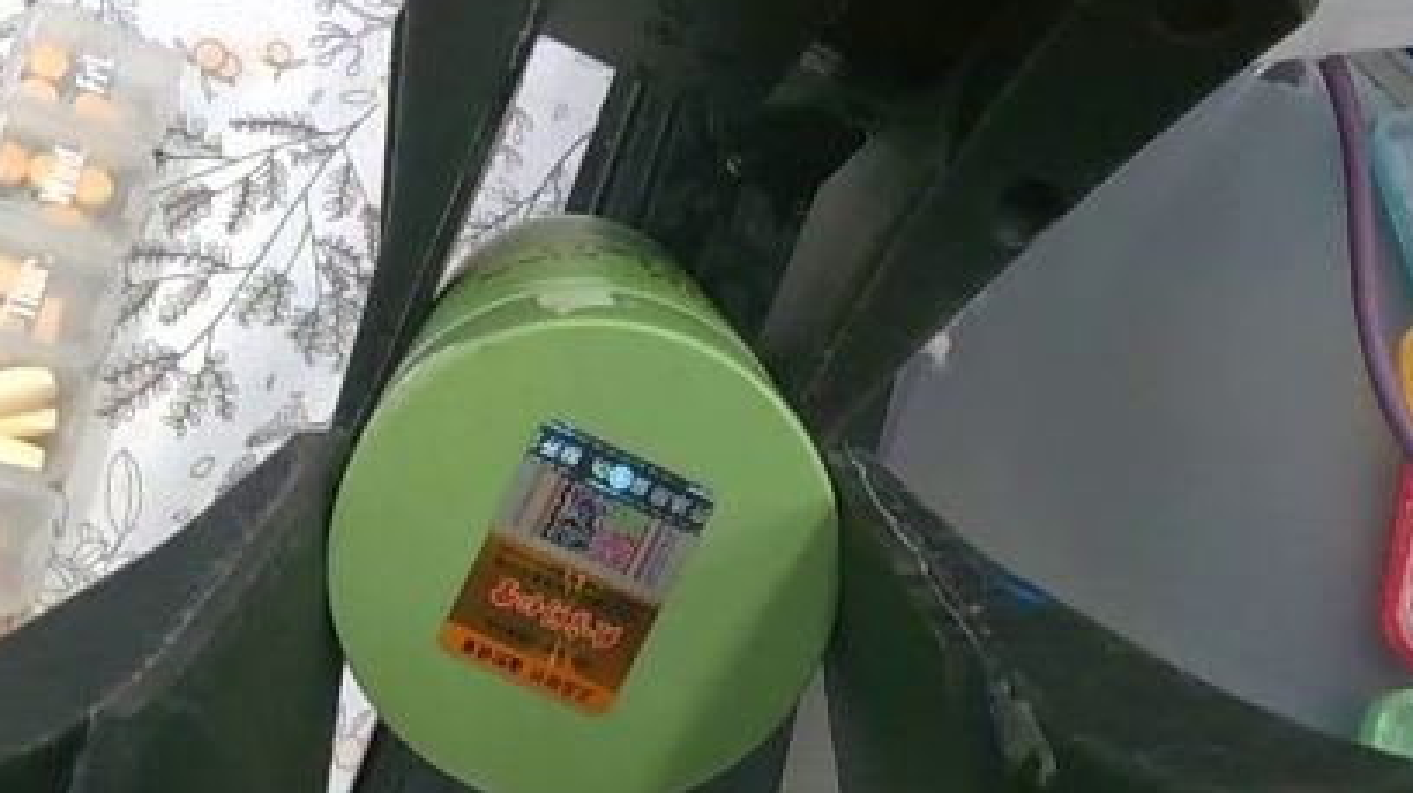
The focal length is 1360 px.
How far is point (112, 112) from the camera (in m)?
0.33
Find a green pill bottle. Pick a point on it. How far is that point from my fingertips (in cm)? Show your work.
Where the fingertips would meet: at (590, 475), depth ≈ 14.9 cm
Green pill bottle: at (587, 507), depth ≈ 12.9 cm
Ahead = object depth - fingertip depth = 12.9 - 14.9 = -2.0 cm
Right of the fingertips ≈ 0.0 cm
Down from the fingertips ≈ 0.1 cm
Straight-line distance = √(ahead² + right² + down²) = √((-2.0)² + 0.0² + 0.1²) = 2.0 cm
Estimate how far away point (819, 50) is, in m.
0.20
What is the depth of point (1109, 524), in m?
0.53
